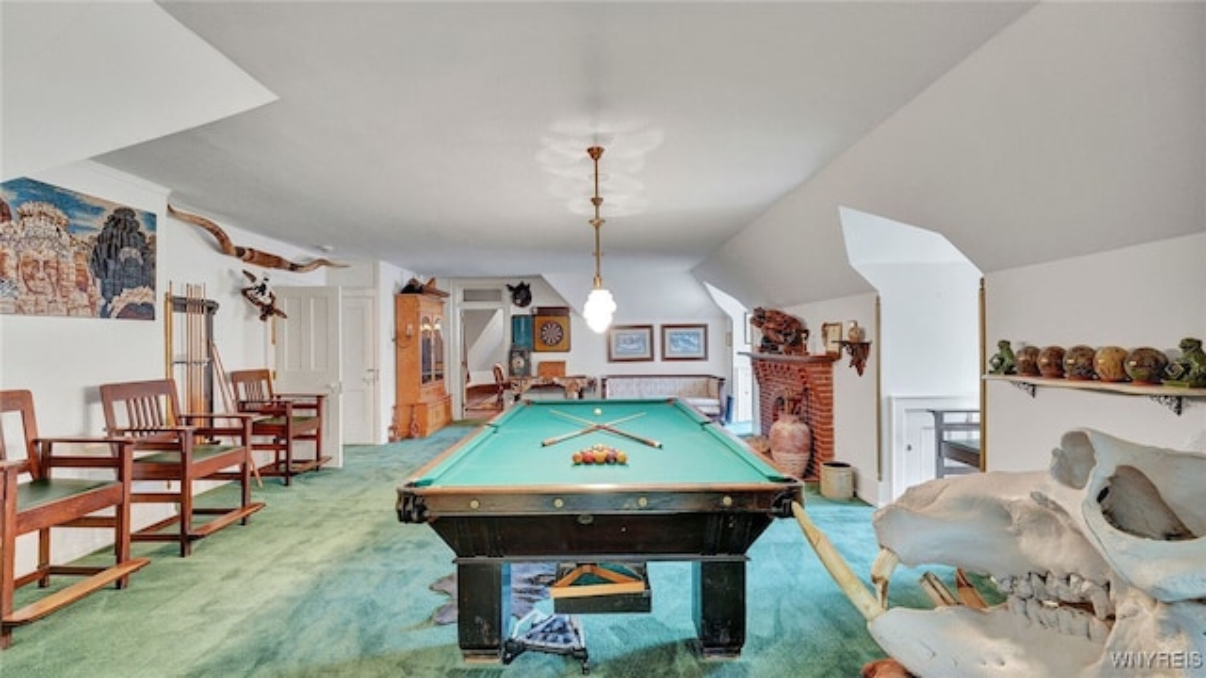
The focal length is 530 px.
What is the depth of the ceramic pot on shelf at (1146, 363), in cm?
190.5
